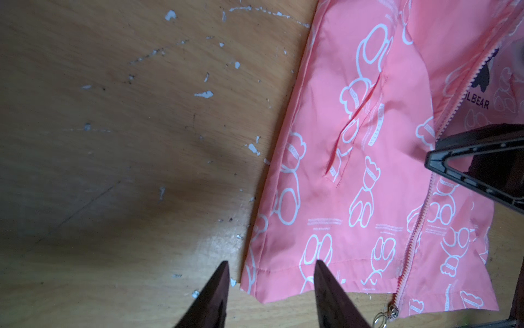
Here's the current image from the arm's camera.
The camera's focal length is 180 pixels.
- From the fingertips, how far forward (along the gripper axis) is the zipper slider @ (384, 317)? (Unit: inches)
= 2.4
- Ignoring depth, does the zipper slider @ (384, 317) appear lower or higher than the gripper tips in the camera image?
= lower
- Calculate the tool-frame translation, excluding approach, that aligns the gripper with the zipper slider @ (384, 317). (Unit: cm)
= 15.1 right; 17.5 down
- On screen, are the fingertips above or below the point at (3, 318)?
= above
